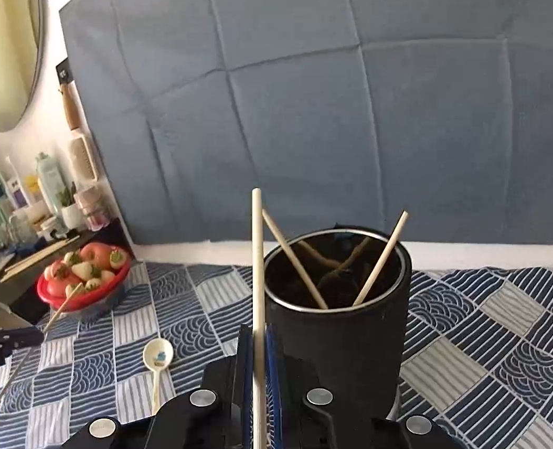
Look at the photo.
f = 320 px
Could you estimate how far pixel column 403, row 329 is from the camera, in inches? It's roughly 7.7 inches from the lens.
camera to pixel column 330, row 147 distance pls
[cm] The depth is 46.5 centimetres.
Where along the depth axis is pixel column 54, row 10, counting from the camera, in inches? It's 19.4 inches away.
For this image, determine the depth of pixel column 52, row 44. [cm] 54.0 centimetres, roughly.
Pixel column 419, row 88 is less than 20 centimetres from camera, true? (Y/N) N
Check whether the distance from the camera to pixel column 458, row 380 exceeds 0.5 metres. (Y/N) N
